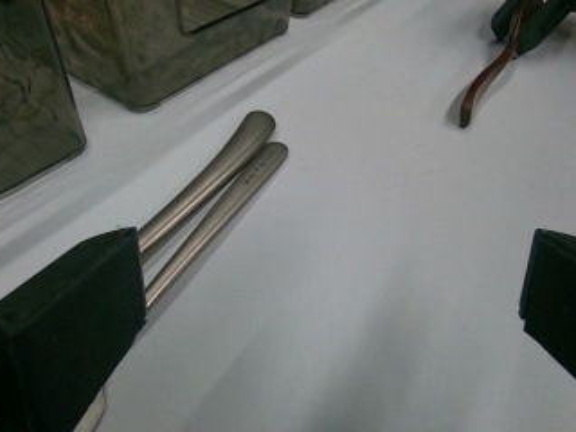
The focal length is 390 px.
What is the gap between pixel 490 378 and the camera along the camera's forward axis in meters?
0.136

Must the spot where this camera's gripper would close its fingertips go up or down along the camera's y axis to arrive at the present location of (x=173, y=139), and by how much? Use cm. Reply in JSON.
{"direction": "up", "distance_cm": 4.7}

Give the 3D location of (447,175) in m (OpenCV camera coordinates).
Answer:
(0.086, -0.022, 0.208)

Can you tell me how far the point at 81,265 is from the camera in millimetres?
69

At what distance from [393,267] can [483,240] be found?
0.050 m

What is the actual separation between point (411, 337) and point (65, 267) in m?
0.119

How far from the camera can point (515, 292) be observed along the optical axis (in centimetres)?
16.1

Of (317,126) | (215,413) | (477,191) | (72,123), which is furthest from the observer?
(317,126)

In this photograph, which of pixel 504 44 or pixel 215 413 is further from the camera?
pixel 504 44

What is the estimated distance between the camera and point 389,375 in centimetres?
13.3

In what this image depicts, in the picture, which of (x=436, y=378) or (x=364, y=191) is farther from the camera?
(x=364, y=191)

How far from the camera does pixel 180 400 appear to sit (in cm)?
12.1

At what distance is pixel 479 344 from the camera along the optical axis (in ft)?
0.473

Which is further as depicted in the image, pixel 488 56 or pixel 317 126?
pixel 488 56

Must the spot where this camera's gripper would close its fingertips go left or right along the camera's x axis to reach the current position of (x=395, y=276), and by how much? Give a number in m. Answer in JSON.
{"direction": "right", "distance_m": 0.032}

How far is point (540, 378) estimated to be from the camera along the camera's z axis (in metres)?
0.138

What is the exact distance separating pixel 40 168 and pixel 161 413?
12.2cm

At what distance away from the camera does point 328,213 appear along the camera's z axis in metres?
0.181

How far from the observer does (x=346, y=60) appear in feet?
0.925

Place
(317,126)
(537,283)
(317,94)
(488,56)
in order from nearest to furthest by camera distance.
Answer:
(537,283) → (317,126) → (317,94) → (488,56)

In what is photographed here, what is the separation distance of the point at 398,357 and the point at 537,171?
151 millimetres

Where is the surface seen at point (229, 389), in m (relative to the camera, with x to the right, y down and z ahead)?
(-0.019, 0.056, 0.125)

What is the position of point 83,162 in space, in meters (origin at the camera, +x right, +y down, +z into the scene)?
(-0.096, -0.025, 0.186)

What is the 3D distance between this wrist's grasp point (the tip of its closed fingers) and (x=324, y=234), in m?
0.059

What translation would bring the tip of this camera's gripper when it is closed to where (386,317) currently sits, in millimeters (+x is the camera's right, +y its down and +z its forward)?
(25, 31, 35)

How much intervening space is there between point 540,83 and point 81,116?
31.5 centimetres
